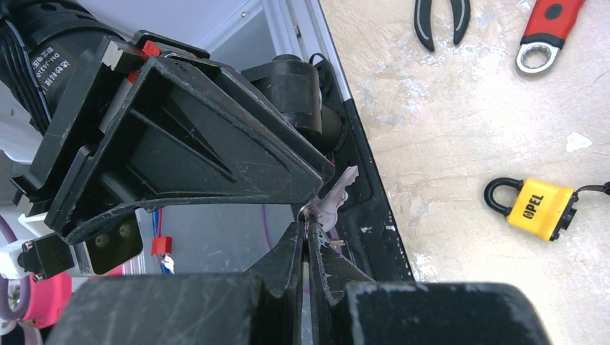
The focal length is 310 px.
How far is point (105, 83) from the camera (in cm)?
12.3
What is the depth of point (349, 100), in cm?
39.9
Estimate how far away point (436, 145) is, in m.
0.337
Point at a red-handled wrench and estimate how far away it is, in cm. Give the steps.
Position in the image: (553, 14)
Endpoints: (527, 25), (564, 41)
Size in the image = √((564 − 527)² + (41 − 25)²) = 40 px
Real size ≈ 3.4 cm
Depth = focal length × real size / size in the image = 310 × 3.4 / 40 = 26.4 cm
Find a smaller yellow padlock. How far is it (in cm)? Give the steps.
Position in the image: (541, 213)
Endpoints: (524, 229), (535, 180)
Size in the image = √((535 − 524)² + (229 − 180)²) = 50 px
Real size ≈ 4.4 cm
Depth = focal length × real size / size in the image = 310 × 4.4 / 50 = 27.3 cm
